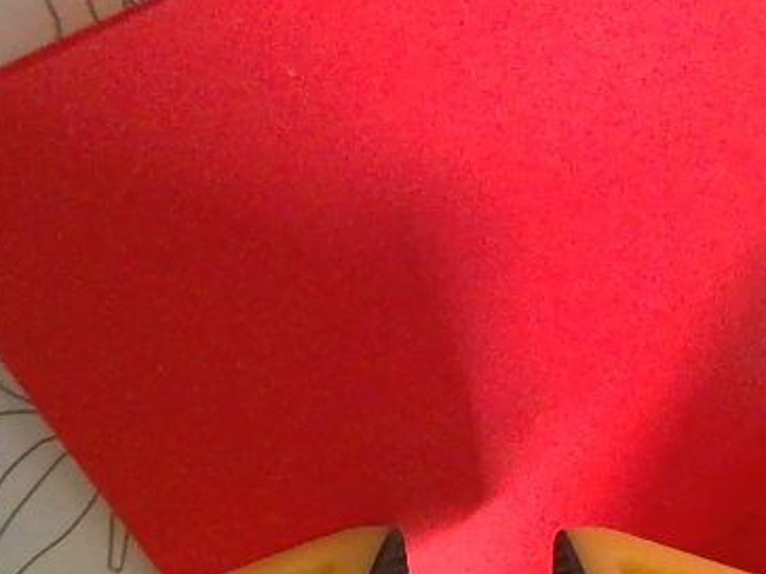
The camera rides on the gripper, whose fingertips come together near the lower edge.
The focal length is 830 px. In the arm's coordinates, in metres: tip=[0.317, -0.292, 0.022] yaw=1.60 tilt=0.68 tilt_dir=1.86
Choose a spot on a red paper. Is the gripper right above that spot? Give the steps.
Red paper: at (401, 224)
Going straight down, the gripper lands at: (452, 539)
Offset right in the picture ≈ -0.007 m
Offset up in the picture ≈ 0.040 m
Picture right, in the arm's axes = (cos(yaw), sin(yaw)) = (cos(1.60), sin(1.60)) = (-0.029, 1.000)
Picture up, in the arm's axes = (-sin(yaw), cos(yaw)) = (-1.000, -0.029)
Move = offset right · picture right + offset up · picture up = -0.007 · (-0.029, 1.000) + 0.040 · (-1.000, -0.029) = (-0.040, -0.008) m
Target = tip + move = (0.317, -0.292) + (-0.040, -0.008) = (0.277, -0.300) m
Distance to move = √((-0.040)² + (-0.008)²) = 0.041 m
Lined up (within 0.02 m)? 0.041 ≥ 0.02, so no
